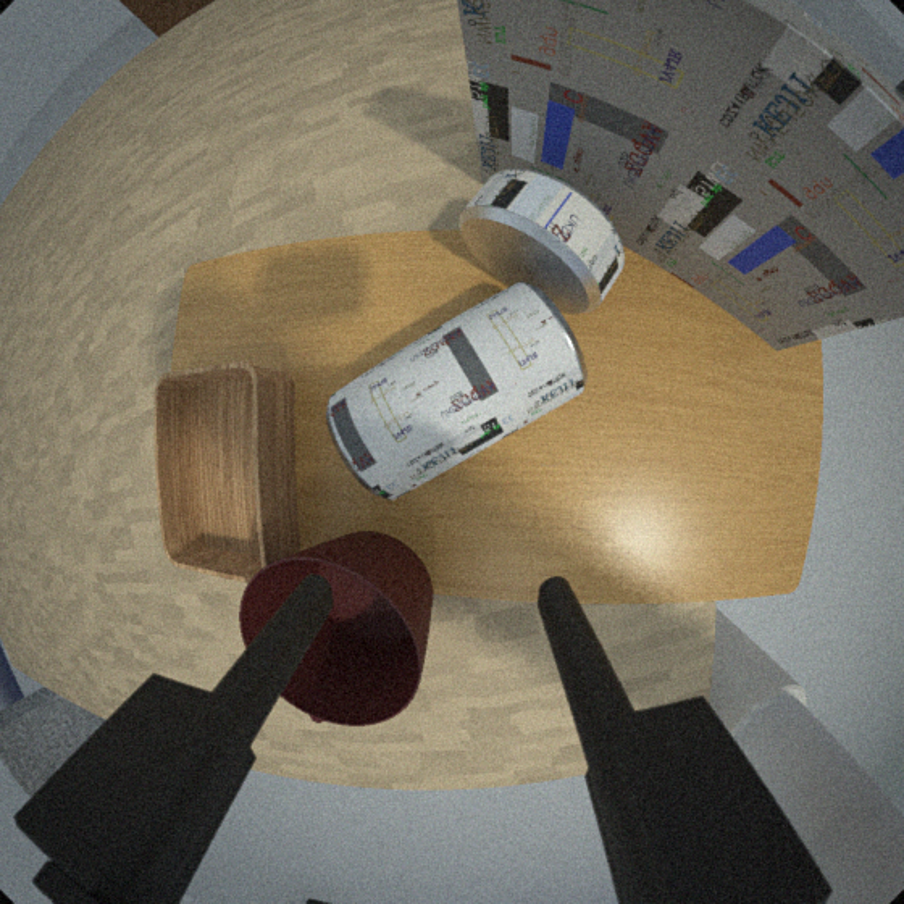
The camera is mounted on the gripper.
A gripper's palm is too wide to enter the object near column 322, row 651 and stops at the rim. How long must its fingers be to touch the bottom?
8.0 centimeters.
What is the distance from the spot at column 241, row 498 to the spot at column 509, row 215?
24.7 centimeters.
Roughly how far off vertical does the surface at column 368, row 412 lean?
76°.
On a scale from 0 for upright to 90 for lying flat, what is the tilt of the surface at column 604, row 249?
44°.
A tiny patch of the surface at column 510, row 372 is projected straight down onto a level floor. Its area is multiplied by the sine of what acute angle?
74°.
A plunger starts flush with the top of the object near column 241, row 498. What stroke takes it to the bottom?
4.1 centimeters.
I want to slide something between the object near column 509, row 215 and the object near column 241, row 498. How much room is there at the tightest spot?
13.8 centimeters.
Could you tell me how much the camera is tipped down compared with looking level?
82°.
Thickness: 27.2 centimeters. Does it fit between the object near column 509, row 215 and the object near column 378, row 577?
No.
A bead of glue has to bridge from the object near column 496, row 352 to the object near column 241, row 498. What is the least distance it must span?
4.5 centimeters.
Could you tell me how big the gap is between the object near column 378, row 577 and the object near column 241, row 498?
1.2 centimeters.
